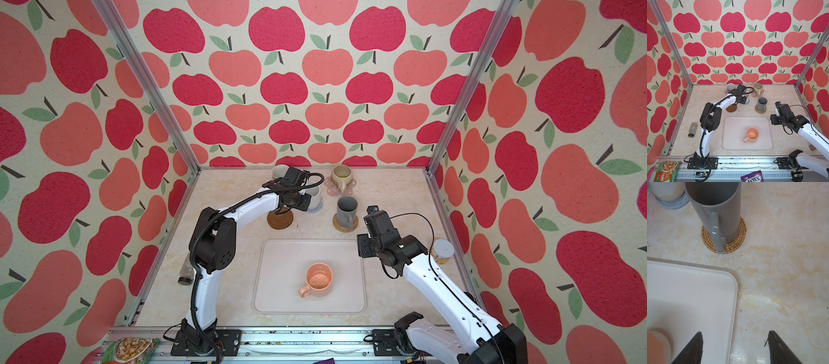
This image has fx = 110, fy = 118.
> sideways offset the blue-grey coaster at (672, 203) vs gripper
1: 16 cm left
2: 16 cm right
1
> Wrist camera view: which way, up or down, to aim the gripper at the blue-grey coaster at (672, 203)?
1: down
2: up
2
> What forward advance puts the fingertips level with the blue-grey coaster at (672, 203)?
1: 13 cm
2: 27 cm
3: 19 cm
2
